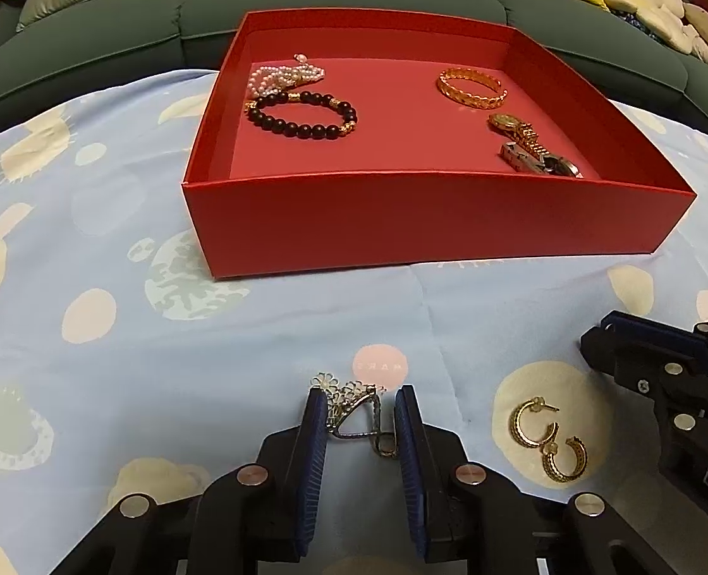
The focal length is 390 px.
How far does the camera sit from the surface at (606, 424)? 12.3 cm
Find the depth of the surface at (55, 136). 22.2 cm
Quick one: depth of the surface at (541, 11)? 68.9 cm
